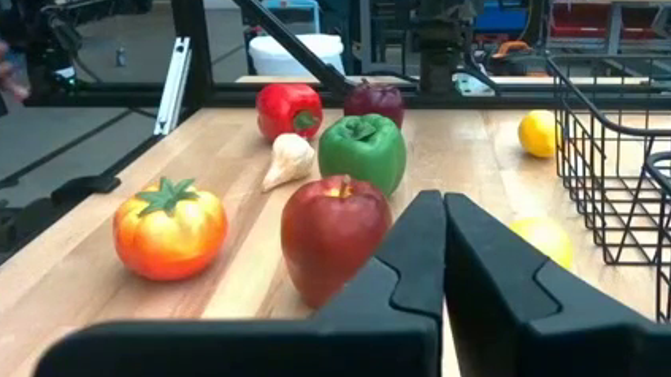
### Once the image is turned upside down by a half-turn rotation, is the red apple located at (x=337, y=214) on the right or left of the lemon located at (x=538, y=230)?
right

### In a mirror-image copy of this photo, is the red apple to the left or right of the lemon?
right

